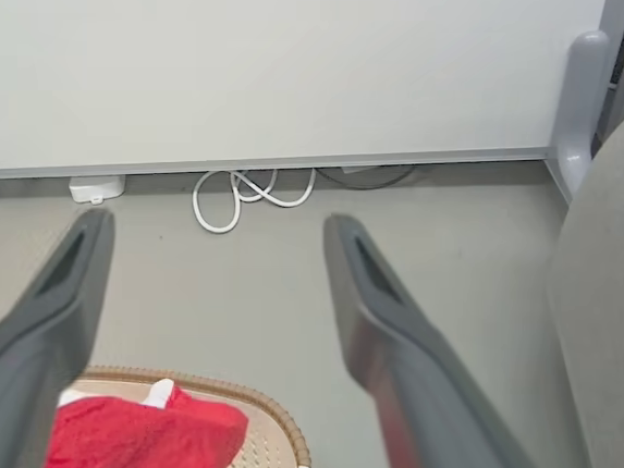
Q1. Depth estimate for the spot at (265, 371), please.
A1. Around 629 millimetres.

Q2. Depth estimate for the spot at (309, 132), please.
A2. Around 763 millimetres.

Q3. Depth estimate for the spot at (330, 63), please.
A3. Around 689 millimetres.

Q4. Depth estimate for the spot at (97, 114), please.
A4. Around 755 millimetres.

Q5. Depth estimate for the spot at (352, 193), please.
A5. Around 853 millimetres.

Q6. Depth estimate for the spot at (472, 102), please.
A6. Around 725 millimetres.

